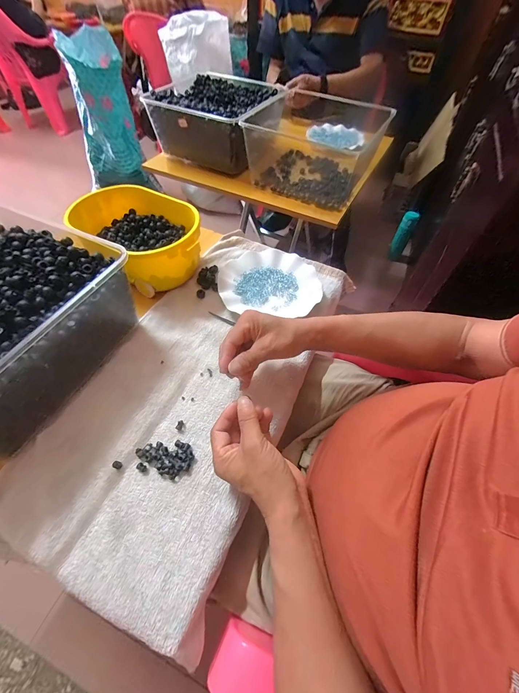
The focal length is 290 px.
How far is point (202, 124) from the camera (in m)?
0.757
